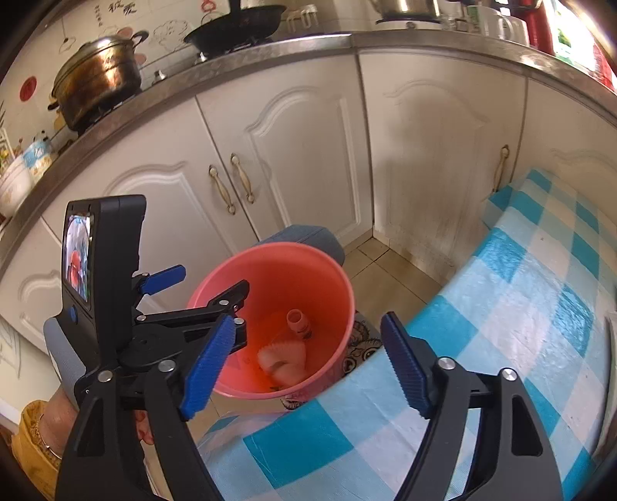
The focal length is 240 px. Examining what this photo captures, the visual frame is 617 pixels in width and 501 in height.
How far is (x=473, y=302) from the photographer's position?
144 millimetres

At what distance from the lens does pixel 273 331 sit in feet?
1.52

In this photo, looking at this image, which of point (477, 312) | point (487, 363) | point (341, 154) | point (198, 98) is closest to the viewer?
point (487, 363)

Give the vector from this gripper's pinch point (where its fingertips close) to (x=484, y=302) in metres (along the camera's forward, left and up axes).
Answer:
(0.012, -0.130, 0.001)

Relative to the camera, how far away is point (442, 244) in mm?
618

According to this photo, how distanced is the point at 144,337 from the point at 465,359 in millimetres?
195

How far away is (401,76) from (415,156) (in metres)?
0.21

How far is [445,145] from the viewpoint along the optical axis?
42.7 cm

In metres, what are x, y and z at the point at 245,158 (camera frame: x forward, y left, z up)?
(0.472, 0.139, 0.210)

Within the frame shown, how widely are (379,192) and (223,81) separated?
573 millimetres

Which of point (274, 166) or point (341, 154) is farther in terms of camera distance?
point (341, 154)

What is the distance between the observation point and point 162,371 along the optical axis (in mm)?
63

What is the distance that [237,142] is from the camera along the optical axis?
17.31 inches

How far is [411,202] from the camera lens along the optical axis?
638mm

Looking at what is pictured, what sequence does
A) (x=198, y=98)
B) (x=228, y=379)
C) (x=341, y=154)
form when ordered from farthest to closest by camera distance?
(x=341, y=154), (x=198, y=98), (x=228, y=379)

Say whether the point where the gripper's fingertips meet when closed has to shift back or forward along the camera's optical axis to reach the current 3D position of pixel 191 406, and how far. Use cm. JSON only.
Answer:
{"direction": "back", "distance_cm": 7.1}

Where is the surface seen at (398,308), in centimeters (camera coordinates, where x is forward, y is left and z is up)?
(76.5, -30.3, -18.5)

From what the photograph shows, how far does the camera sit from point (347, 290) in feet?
0.87

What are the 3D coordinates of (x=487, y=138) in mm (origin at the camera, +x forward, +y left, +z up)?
(326, -347, 229)

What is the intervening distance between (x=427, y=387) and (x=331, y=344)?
0.39m

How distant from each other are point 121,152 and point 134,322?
38.4 cm

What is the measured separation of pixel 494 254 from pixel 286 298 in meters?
0.34

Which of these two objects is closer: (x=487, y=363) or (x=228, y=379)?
(x=487, y=363)

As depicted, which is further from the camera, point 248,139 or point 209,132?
point 248,139

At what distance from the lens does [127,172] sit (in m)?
0.33

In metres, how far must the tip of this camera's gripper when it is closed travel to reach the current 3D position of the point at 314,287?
0.23

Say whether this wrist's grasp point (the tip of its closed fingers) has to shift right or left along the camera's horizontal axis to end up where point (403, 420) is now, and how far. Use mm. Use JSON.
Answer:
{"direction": "right", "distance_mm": 53}
